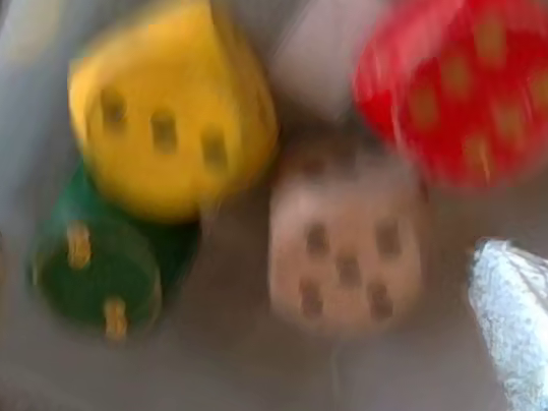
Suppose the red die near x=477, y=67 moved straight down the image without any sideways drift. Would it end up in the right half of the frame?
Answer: Yes
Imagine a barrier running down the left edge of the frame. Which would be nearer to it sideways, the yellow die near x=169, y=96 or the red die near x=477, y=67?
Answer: The yellow die
